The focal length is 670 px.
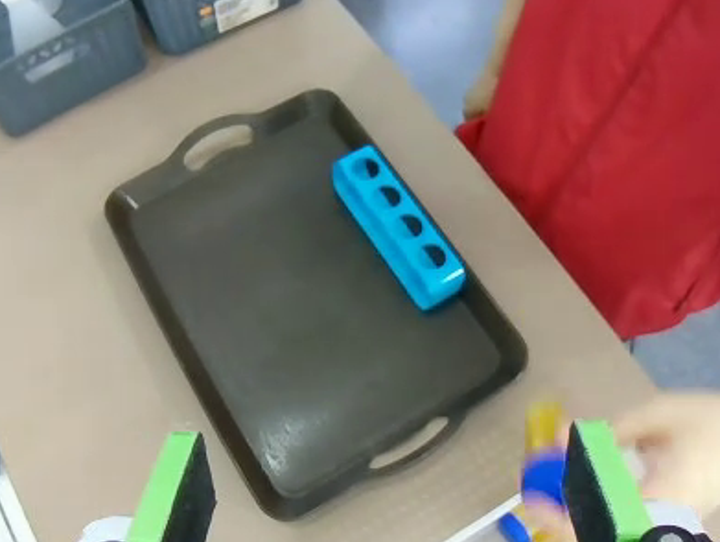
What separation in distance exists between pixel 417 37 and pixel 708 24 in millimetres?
1642

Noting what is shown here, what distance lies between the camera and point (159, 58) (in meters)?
0.796

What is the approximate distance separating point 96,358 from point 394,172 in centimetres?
35.6

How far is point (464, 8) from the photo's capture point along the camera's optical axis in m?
2.058

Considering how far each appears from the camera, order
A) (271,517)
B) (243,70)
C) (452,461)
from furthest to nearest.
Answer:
(243,70), (452,461), (271,517)

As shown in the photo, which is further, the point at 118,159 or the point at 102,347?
the point at 118,159

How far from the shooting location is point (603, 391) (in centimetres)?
62.1

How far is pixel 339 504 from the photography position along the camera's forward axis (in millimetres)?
581

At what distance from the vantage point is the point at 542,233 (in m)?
0.724

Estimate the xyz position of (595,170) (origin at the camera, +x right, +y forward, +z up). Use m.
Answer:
(0.225, 0.608, 0.095)

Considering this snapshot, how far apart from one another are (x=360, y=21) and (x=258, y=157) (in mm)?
1465

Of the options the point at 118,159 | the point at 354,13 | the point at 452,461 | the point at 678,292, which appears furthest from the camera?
the point at 354,13

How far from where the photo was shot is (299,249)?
680 millimetres

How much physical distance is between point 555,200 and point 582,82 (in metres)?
0.143

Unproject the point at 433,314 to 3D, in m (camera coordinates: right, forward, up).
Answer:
(0.072, 0.653, -0.043)

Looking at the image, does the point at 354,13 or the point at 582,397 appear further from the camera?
the point at 354,13

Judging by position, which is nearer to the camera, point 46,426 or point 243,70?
point 46,426

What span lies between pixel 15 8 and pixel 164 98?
22.0 centimetres

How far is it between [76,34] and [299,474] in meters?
0.521

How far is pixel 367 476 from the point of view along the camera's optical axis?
565 mm

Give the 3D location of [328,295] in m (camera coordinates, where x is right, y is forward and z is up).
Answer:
(-0.031, 0.660, -0.025)

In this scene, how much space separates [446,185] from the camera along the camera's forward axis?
71.5 cm

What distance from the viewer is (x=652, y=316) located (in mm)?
700
